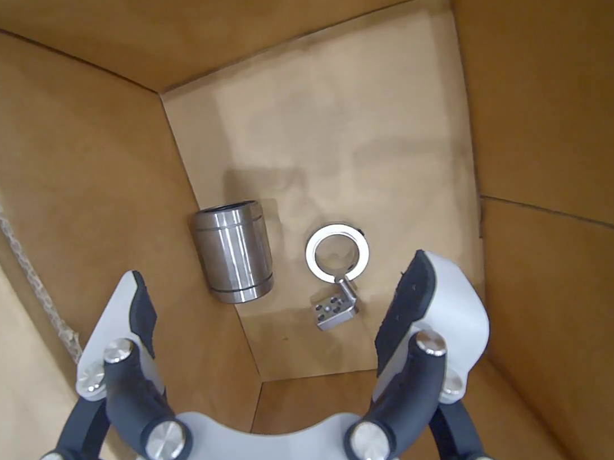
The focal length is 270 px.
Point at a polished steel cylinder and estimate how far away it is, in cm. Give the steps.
Pixel: (233, 255)
Edges: (223, 206), (243, 302)
Size in pixels = √((243 − 223)² + (302 − 206)²) = 98 px
Actual size ≈ 7.0 cm
Depth = focal length × actual size ÷ size in pixels = 270 × 7.0 ÷ 98 = 19.3 cm
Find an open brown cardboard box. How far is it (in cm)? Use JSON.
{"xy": [323, 45], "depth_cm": 18.2}
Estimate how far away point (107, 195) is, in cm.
13.8
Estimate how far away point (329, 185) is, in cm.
21.2
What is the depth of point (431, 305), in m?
0.08
